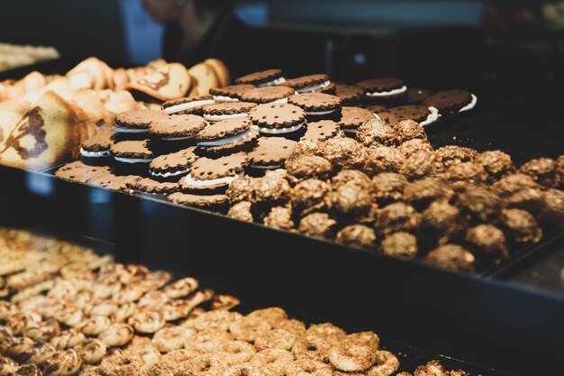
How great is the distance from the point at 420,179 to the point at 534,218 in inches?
10.3

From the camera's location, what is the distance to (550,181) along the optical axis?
148cm

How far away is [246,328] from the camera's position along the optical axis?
1.95 meters

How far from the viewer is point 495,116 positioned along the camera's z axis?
88.6 inches

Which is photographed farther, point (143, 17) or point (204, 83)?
point (143, 17)

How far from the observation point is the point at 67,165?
6.68ft

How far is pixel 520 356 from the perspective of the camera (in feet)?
4.84

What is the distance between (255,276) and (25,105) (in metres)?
1.24

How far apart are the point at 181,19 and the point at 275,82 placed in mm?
991

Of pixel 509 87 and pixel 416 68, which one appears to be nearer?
pixel 416 68

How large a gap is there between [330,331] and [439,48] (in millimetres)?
2604

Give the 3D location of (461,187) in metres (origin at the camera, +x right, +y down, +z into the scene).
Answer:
(0.41, 0.00, 1.38)

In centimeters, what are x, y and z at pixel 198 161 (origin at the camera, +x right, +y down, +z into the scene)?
(-25, -8, 179)

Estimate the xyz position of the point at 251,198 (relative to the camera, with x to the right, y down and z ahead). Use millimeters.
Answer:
(-75, 27, 1510)

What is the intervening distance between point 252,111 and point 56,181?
68 cm

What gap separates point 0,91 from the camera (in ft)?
8.36

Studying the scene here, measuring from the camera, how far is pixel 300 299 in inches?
79.2

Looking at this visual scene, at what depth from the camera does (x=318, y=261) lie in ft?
3.73

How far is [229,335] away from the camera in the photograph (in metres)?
1.96

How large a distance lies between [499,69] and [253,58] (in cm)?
224

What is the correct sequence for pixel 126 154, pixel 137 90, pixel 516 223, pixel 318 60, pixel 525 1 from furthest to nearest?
pixel 525 1, pixel 318 60, pixel 137 90, pixel 126 154, pixel 516 223

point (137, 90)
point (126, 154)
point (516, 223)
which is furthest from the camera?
point (137, 90)

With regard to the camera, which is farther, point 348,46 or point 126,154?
point 348,46
